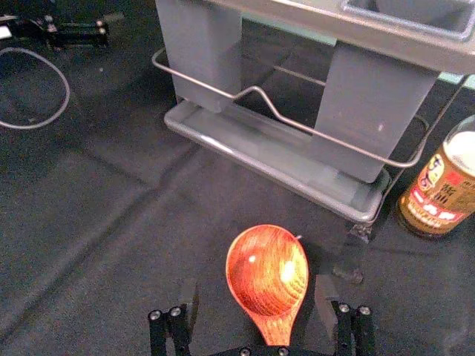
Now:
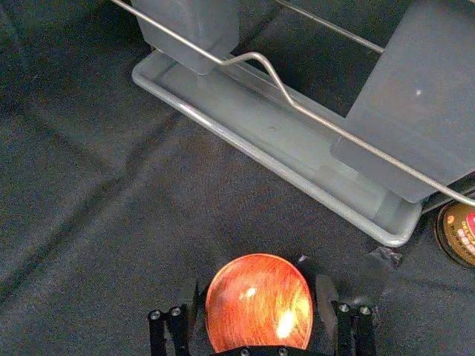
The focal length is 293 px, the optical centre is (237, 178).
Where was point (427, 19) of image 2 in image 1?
[343, 57]
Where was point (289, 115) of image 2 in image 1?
[279, 141]
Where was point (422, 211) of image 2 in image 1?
[383, 195]
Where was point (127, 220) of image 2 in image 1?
[161, 218]
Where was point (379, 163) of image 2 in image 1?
[342, 155]
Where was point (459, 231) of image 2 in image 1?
[409, 204]
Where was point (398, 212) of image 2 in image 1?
[367, 198]
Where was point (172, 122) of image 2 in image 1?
[193, 151]
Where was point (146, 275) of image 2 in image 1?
[178, 256]
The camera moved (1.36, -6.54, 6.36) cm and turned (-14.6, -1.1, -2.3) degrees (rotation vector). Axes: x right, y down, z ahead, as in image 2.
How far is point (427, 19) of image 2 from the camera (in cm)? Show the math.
Match in image 1: (343, 57)
Lens distortion: small
Corrected for the turn = (343, 57) rotated by (14.6, 1.1, 2.3) degrees = (374, -39)
Parallax in y = -39 − 19 = -58 px
Pixels from centre = -39 − 178 = -217 px
Depth = (focal length × move down − pixels from centre × move ahead) / parallax = (293 × (-6.54) − (-217) × 6.36) / (-58) = (-1916.22 − (-1380.12)) / (-58) = -536.1 / (-58) = 9.2 cm
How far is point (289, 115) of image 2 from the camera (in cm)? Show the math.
Match in image 1: (279, 141)
Lens distortion: small
Corrected for the turn = (279, 141) rotated by (14.6, 1.1, 2.3) degrees = (291, 63)
Parallax in y = 63 − 115 = -52 px
Pixels from centre = 63 − 178 = -115 px
Depth = (focal length × move down − pixels from centre × move ahead) / parallax = (293 × (-6.54) − (-115) × 6.36) / (-52) = (-1916.22 − (-731.4)) / (-52) = -1184.82 / (-52) = 22.8 cm
